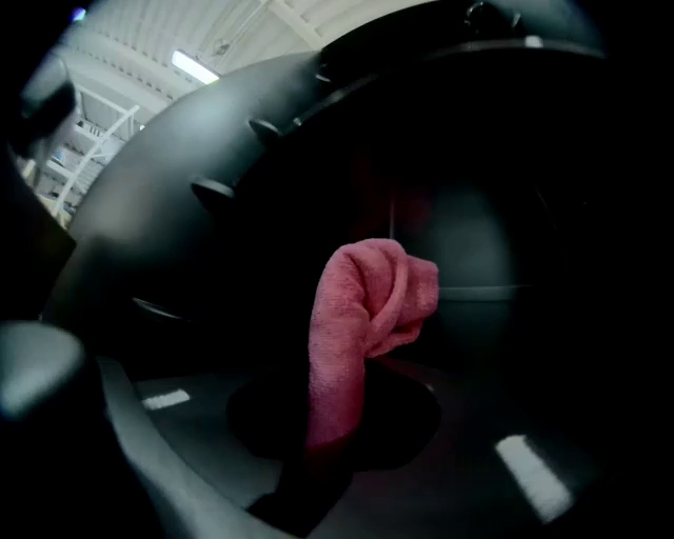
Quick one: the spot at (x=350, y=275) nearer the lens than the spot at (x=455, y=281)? Yep.
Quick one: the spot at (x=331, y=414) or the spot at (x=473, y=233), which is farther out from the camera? The spot at (x=473, y=233) is deeper.
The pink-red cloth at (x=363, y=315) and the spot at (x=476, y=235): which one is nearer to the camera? The pink-red cloth at (x=363, y=315) is nearer.
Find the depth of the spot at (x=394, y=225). I'd estimate 0.287 m.
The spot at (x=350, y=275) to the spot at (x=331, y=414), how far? I'd say 0.071 m.
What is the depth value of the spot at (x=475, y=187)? 0.206 m, roughly.
